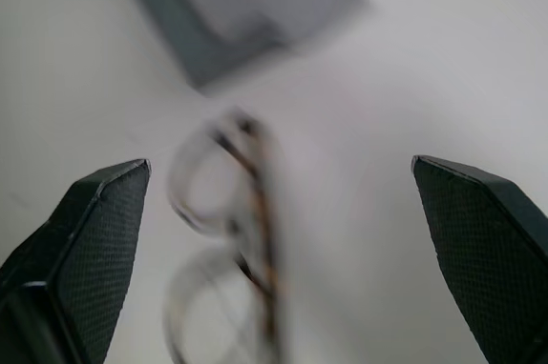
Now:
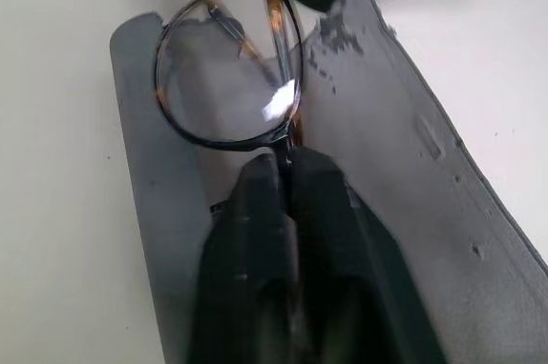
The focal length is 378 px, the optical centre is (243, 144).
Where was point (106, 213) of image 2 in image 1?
[119, 19]
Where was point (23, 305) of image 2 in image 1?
[94, 60]
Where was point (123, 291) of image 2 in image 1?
[138, 43]
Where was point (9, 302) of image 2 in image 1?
[87, 60]
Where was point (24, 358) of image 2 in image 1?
[102, 75]
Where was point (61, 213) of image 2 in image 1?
[98, 25]
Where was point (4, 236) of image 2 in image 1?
[75, 40]
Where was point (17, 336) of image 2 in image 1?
[96, 69]
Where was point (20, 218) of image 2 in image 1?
[79, 32]
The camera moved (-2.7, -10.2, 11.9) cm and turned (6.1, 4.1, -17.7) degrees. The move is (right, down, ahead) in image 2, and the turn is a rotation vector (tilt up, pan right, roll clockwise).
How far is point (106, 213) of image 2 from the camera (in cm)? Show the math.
Same point in image 1: (119, 19)
Lens distortion: small
Corrected for the turn = (119, 19) rotated by (-6.1, -4.1, 17.7) degrees = (131, 24)
Parallax in y = 24 - 213 = -189 px
Pixels from centre = 24 - 144 = -120 px
Depth = (focal length * move down - pixels from centre * move ahead) / parallax = (378 * (-10.2) - (-120) * 11.9) / (-189) = (-3855.6 - (-1428)) / (-189) = -2427.6 / (-189) = 12.8 cm
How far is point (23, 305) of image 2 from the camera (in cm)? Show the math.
Same point in image 1: (94, 60)
Lens distortion: small
Corrected for the turn = (94, 60) rotated by (-6.1, -4.1, 17.7) degrees = (93, 54)
Parallax in y = 54 - 305 = -251 px
Pixels from centre = 54 - 144 = -90 px
Depth = (focal length * move down - pixels from centre * move ahead) / parallax = (378 * (-10.2) - (-90) * 11.9) / (-251) = (-3855.6 - (-1071)) / (-251) = -2784.6 / (-251) = 11.1 cm
